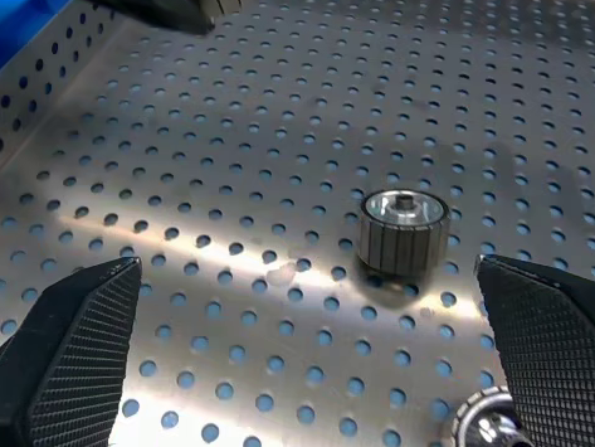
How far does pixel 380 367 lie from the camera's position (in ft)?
0.68

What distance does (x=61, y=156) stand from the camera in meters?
0.27

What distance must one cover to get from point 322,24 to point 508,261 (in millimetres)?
305

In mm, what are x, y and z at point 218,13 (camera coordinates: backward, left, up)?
(-140, 23, 60)

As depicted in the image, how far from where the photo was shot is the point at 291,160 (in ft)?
0.90

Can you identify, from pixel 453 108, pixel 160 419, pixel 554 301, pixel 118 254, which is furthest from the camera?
pixel 453 108

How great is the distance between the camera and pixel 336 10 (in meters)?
0.37

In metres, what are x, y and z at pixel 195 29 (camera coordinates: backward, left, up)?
(-0.140, 0.029, 0.056)

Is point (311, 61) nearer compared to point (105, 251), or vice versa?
point (105, 251)

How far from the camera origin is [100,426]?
2.97 inches

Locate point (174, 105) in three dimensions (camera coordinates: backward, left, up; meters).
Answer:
(-0.296, 0.075, 0.072)

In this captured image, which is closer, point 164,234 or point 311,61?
point 164,234

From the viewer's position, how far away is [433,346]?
0.700 ft

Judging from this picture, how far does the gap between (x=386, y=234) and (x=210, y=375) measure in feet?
0.30

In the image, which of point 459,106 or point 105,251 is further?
point 459,106

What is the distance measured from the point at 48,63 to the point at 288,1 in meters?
0.19

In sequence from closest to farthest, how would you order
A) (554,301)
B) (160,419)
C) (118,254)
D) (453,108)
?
(554,301), (160,419), (118,254), (453,108)

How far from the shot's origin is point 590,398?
0.07m

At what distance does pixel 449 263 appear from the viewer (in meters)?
0.24

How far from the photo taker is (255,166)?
10.62 inches

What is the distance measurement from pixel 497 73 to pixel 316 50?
0.12 metres

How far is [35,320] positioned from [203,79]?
26.7 cm

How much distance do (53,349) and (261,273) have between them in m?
0.17
